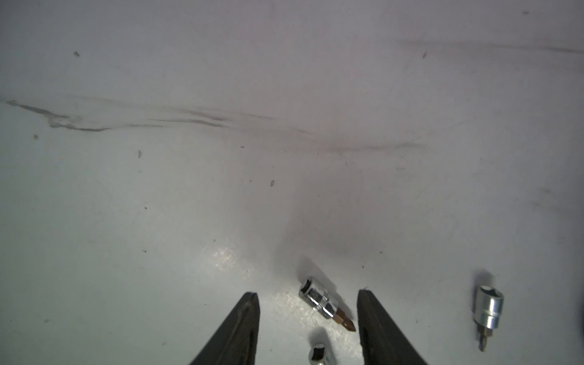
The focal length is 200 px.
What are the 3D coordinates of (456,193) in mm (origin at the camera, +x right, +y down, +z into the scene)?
(85, 6, 110)

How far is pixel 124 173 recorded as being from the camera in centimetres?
10.9

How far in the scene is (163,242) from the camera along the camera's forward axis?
0.113 meters

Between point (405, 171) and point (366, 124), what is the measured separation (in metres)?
0.031

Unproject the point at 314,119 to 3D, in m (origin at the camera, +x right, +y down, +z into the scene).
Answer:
(0.009, -0.031, 0.106)

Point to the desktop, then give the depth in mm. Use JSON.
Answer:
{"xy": [158, 190], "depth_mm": 110}

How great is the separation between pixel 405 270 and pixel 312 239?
0.178ft

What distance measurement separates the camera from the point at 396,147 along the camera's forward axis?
0.353ft

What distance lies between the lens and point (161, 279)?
11.5 cm

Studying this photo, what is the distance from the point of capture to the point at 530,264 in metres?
0.113

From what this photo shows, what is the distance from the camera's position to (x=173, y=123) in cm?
10.7

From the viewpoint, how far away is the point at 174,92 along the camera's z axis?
105 millimetres

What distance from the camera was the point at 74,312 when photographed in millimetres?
117

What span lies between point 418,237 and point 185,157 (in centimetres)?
13.2
